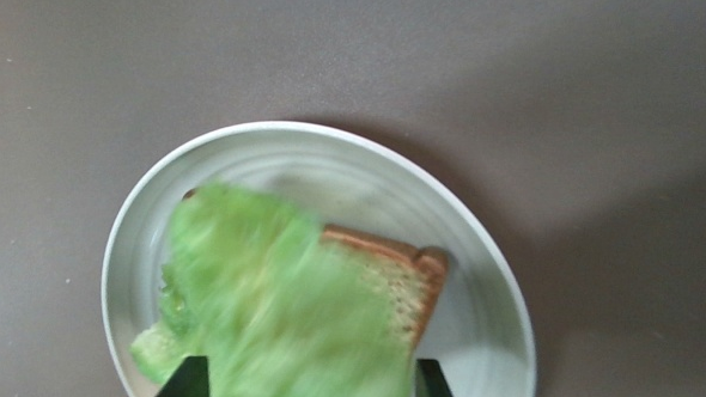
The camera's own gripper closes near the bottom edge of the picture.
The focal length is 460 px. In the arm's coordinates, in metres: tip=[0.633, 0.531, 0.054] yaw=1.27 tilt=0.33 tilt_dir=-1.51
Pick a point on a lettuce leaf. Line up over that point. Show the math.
Lettuce leaf: at (279, 322)
Where the gripper would land: (335, 347)
Error right in the image: about -0.022 m
Error up in the image: about 0.010 m
Image right, in the arm's axes = (cos(yaw), sin(yaw)) = (cos(1.27), sin(1.27)) = (0.296, 0.955)
Image up, in the arm's axes = (-sin(yaw), cos(yaw)) = (-0.955, 0.296)
Move = error right * image right + error up * image up = -0.022 * (0.296, 0.955) + 0.010 * (-0.955, 0.296) = (-0.016, -0.018) m
Target = tip + move = (0.633, 0.531) + (-0.016, -0.018) = (0.617, 0.513) m
Length of the move = sqrt((-0.016)^2 + (-0.018)^2) = 0.024 m
Lined up before the move (within 0.02 m)? 0.024 >= 0.02, so no
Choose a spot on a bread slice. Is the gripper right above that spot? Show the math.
Bread slice: at (397, 280)
Where the gripper would land: (335, 347)
Error right in the image: about 0.022 m
Error up in the image: about 0.027 m
Image right, in the arm's axes = (cos(yaw), sin(yaw)) = (cos(1.27), sin(1.27)) = (0.296, 0.955)
Image up, in the arm's axes = (-sin(yaw), cos(yaw)) = (-0.955, 0.296)
Move = error right * image right + error up * image up = 0.022 * (0.296, 0.955) + 0.027 * (-0.955, 0.296) = (-0.019, 0.029) m
Target = tip + move = (0.633, 0.531) + (-0.019, 0.029) = (0.614, 0.560) m
Length of the move = sqrt((-0.019)^2 + 0.029^2) = 0.035 m
Lined up (within 0.02 m)? 0.035 >= 0.02, so no
